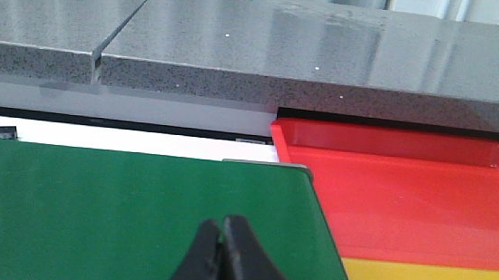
Q: To move the red tray at pixel (407, 196) off the picture by the shortest route, should it be slid left or right?
1. left
2. right
A: 2
Q: Cropping away the half of the image without the part of the red tray at pixel (407, 196), which half would be kept, right or left?
1. left
2. right
A: 2
